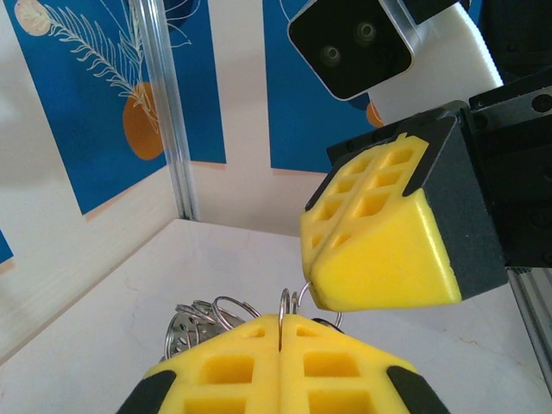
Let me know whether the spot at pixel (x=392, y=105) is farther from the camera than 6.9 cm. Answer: yep
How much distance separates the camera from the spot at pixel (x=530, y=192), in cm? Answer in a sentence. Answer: The spot at pixel (x=530, y=192) appears at a camera distance of 11.7 cm.
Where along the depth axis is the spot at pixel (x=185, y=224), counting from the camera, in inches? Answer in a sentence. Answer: Measured from the camera, the spot at pixel (x=185, y=224) is 31.5 in away.
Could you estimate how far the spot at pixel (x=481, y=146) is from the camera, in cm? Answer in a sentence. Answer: From the lens, the spot at pixel (x=481, y=146) is about 12.4 cm away.
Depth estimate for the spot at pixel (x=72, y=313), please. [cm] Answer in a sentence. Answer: The z-distance from the camera to the spot at pixel (x=72, y=313) is 55.9 cm.
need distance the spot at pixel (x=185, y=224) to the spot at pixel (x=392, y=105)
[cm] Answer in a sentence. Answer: The straight-line distance between the spot at pixel (x=185, y=224) and the spot at pixel (x=392, y=105) is 70.3 cm.
